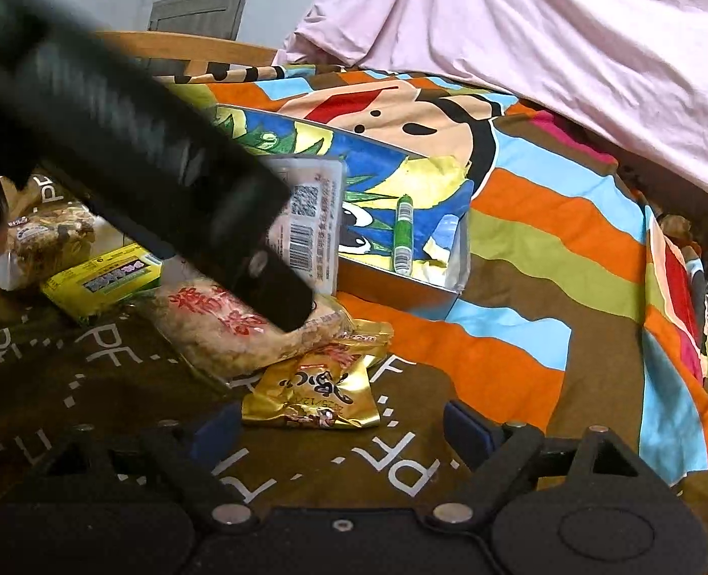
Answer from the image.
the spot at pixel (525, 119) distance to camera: 51 cm.
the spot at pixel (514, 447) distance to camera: 8 cm.
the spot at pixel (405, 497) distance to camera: 12 cm.
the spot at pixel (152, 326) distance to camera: 18 cm.
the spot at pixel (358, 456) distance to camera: 14 cm.
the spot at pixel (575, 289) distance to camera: 32 cm.
